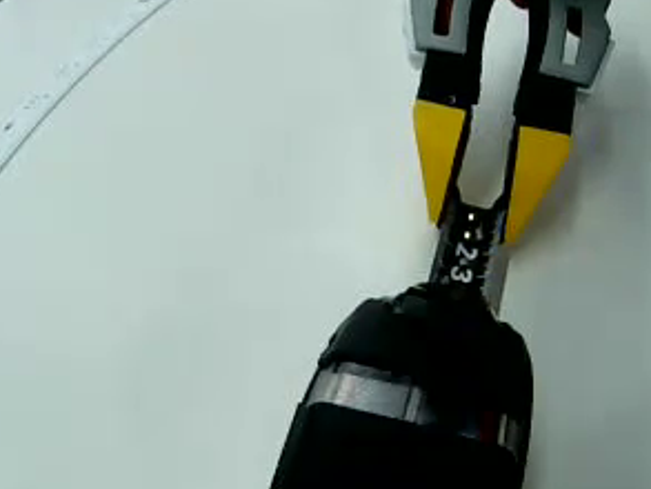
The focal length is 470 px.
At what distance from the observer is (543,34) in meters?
0.159

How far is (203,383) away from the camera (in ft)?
0.575

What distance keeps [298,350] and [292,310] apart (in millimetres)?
18

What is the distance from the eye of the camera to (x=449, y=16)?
0.173m

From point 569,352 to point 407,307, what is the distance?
107 millimetres

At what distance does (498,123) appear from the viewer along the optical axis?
238mm

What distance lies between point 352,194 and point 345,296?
0.055m

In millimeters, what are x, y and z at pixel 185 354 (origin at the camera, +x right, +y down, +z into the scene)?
(-58, 43, 184)

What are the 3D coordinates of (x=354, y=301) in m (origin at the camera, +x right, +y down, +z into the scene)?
(0.011, 0.023, 0.186)

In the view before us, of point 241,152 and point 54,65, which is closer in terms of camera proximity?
point 241,152

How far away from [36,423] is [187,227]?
0.390 ft

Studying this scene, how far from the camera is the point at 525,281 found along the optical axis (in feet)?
0.591

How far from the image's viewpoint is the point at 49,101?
13.47 inches

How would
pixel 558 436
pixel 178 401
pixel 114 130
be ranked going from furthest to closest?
1. pixel 114 130
2. pixel 178 401
3. pixel 558 436

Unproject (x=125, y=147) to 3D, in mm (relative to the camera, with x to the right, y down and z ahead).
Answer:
(-127, -62, 274)

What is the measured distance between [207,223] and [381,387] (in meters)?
0.164

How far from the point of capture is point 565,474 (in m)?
0.133

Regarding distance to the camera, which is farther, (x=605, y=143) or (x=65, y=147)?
(x=65, y=147)

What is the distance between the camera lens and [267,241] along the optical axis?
211mm

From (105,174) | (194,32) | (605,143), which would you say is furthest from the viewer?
(194,32)

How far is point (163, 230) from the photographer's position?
226mm

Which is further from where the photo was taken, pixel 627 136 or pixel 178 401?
pixel 627 136

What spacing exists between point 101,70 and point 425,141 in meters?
0.311
